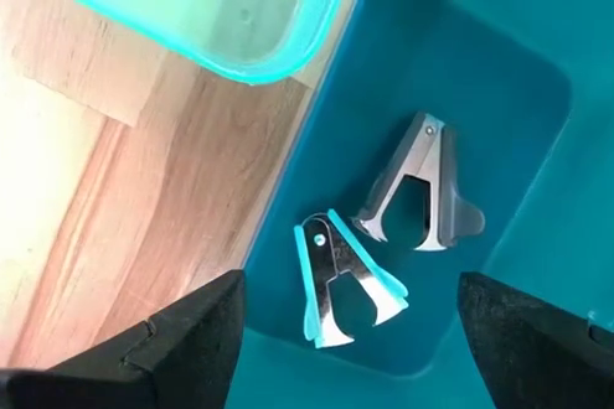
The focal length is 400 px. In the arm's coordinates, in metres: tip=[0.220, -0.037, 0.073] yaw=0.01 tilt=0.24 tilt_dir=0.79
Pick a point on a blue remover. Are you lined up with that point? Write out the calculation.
Blue remover: pixel (342, 257)
Going straight down, the gripper lands at: (315, 246)
Offset right in the picture ≈ 0.011 m
Offset up in the picture ≈ -0.004 m
Picture right, in the arm's axes = (cos(yaw), sin(yaw)) = (cos(0.01), sin(0.01)) = (1.000, 0.010)
Picture up, in the arm's axes = (-sin(yaw), cos(yaw)) = (-0.010, 1.000)
Move = offset right × picture right + offset up × picture up = 0.011 × (1.000, 0.010) + (-0.004) × (-0.010, 1.000) = (0.011, -0.004) m
Target = tip + move = (0.220, -0.037) + (0.011, -0.004) = (0.231, -0.041) m
Length of the move = √(0.011² + (-0.004)²) = 0.012 m
Lined up (within 0.02 m)? 0.012 < 0.02, so yes
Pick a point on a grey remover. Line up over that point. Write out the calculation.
Grey remover: pixel (424, 151)
Going straight down, the gripper lands at: (315, 246)
Offset right in the picture ≈ 0.043 m
Offset up in the picture ≈ 0.040 m
Picture right, in the arm's axes = (cos(yaw), sin(yaw)) = (cos(0.01), sin(0.01)) = (1.000, 0.010)
Picture up, in the arm's axes = (-sin(yaw), cos(yaw)) = (-0.010, 1.000)
Move = offset right × picture right + offset up × picture up = 0.043 × (1.000, 0.010) + 0.040 × (-0.010, 1.000) = (0.043, 0.040) m
Target = tip + move = (0.220, -0.037) + (0.043, 0.040) = (0.263, 0.003) m
Length of the move = √(0.043² + 0.040²) = 0.059 m
Lined up before the move (within 0.02 m)? 0.059 ≥ 0.02, so no
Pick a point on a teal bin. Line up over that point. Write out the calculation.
Teal bin: pixel (537, 174)
Going straight down, the gripper lands at: (315, 246)
Offset right in the picture ≈ 0.108 m
Offset up in the picture ≈ 0.029 m
Picture right, in the arm's axes = (cos(yaw), sin(yaw)) = (cos(0.01), sin(0.01)) = (1.000, 0.010)
Picture up, in the arm's axes = (-sin(yaw), cos(yaw)) = (-0.010, 1.000)
Move = offset right × picture right + offset up × picture up = 0.108 × (1.000, 0.010) + 0.029 × (-0.010, 1.000) = (0.108, 0.030) m
Target = tip + move = (0.220, -0.037) + (0.108, 0.030) = (0.328, -0.007) m
Length of the move = √(0.108² + 0.030²) = 0.112 m
Lined up before the move (within 0.02 m)? 0.112 ≥ 0.02, so no
